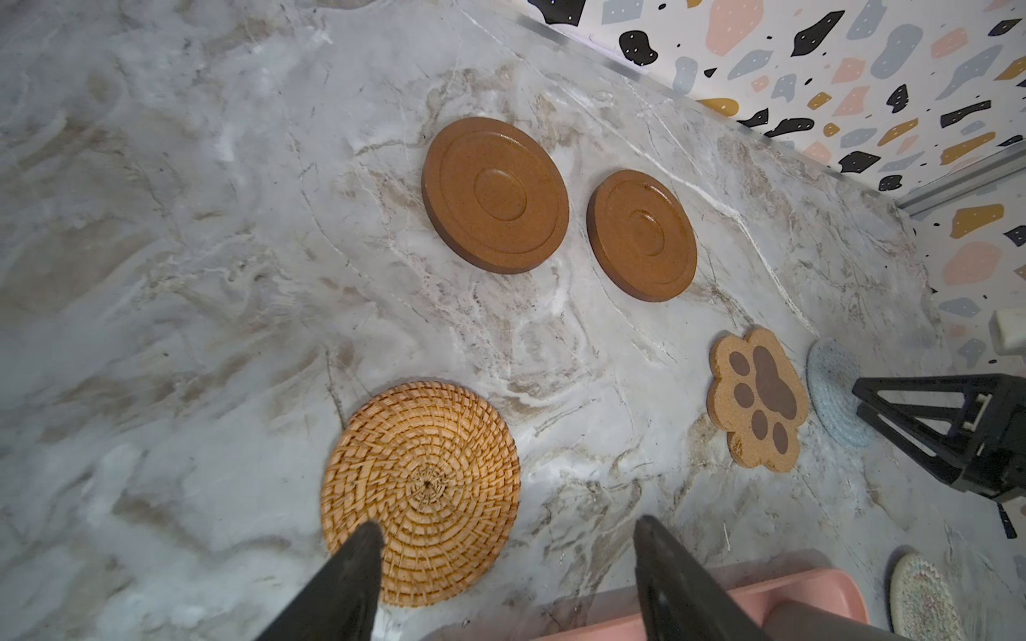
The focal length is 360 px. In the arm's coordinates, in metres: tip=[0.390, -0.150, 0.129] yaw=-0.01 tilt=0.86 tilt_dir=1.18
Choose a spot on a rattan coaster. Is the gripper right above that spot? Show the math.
Rattan coaster: at (422, 473)
Spot straight below the gripper: (423, 497)
Error right in the picture ≈ -0.001 m
Error up in the picture ≈ 0.012 m
Picture right, in the arm's axes = (cos(yaw), sin(yaw)) = (cos(-0.01), sin(-0.01)) = (1.000, -0.010)
Picture up, in the arm's axes = (-sin(yaw), cos(yaw)) = (0.010, 1.000)
Move = error right × picture right + error up × picture up = -0.001 × (1.000, -0.010) + 0.012 × (0.010, 1.000) = (-0.001, 0.012) m
Goal = tip + move = (0.390, -0.150) + (-0.001, 0.012) = (0.389, -0.138) m
Length of the move = √((-0.001)² + 0.012²) = 0.012 m
Lined up (within 0.02 m)? 0.012 < 0.02, so yes
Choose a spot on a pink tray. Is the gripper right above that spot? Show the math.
Pink tray: at (824, 588)
Spot straight below the gripper: (423, 497)
Error right in the picture ≈ 0.329 m
Error up in the picture ≈ -0.077 m
Picture right, in the arm's axes = (cos(yaw), sin(yaw)) = (cos(-0.01), sin(-0.01)) = (1.000, -0.010)
Picture up, in the arm's axes = (-sin(yaw), cos(yaw)) = (0.010, 1.000)
Move = error right × picture right + error up × picture up = 0.329 × (1.000, -0.010) + (-0.077) × (0.010, 1.000) = (0.328, -0.080) m
Goal = tip + move = (0.390, -0.150) + (0.328, -0.080) = (0.718, -0.230) m
Length of the move = √(0.328² + (-0.080)²) = 0.338 m
Lined up (within 0.02 m)? 0.338 ≥ 0.02, so no
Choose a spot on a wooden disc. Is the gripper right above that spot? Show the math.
Wooden disc: at (497, 205)
Spot straight below the gripper: (423, 497)
Error right in the picture ≈ 0.037 m
Error up in the picture ≈ 0.175 m
Picture right, in the arm's axes = (cos(yaw), sin(yaw)) = (cos(-0.01), sin(-0.01)) = (1.000, -0.010)
Picture up, in the arm's axes = (-sin(yaw), cos(yaw)) = (0.010, 1.000)
Move = error right × picture right + error up × picture up = 0.037 × (1.000, -0.010) + 0.175 × (0.010, 1.000) = (0.039, 0.175) m
Goal = tip + move = (0.390, -0.150) + (0.039, 0.175) = (0.429, 0.025) m
Length of the move = √(0.039² + 0.175²) = 0.179 m
Lined up (within 0.02 m)? 0.179 ≥ 0.02, so no
